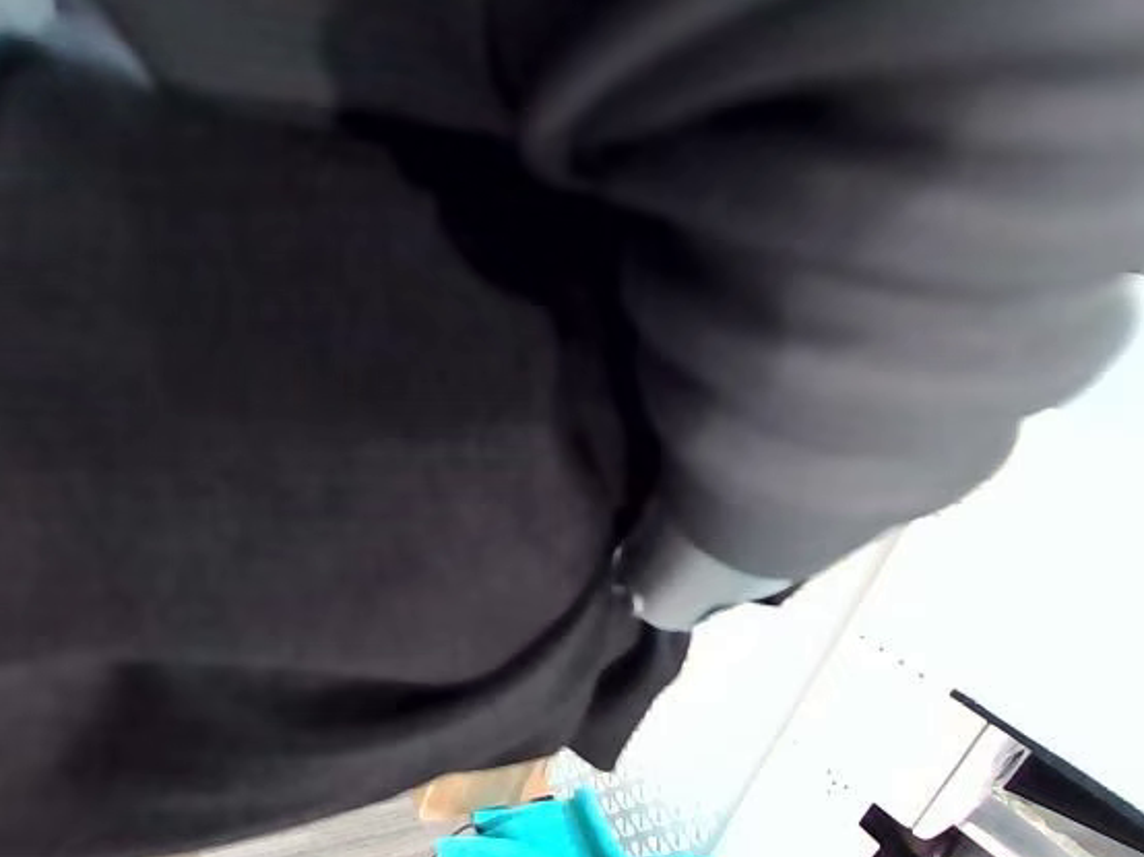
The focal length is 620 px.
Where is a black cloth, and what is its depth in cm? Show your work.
Position in the image: (250, 492)
Edges: (275, 127), (275, 827)
Span in pixels = 827 − 127 = 700 px
Real span ≈ 8.1 cm
Distance = focal length × real span ÷ span in pixels = 620 × 8.1 ÷ 700 = 7.2 cm
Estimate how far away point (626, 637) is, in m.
0.100
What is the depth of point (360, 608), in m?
0.072
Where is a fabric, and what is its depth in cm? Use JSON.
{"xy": [897, 182], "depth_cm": 4.6}
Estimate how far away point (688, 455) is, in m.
0.073
